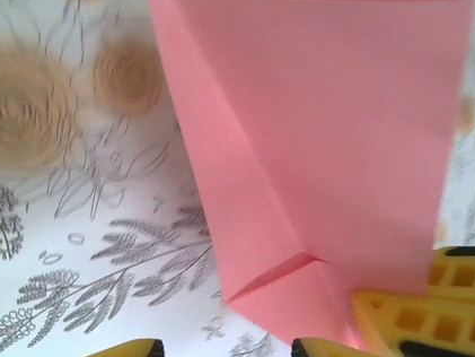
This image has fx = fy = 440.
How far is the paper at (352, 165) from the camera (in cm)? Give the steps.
Actual span ≈ 7.7 cm
Edge pixels: (186, 143), (443, 178)
Span in pixels = √((443 − 186)² + (178 − 143)²) = 259 px
Depth = focal length × actual span / span in pixels = 440 × 7.7 / 259 = 13.1 cm
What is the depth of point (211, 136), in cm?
14.3
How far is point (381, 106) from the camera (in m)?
0.12
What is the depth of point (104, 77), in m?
0.16
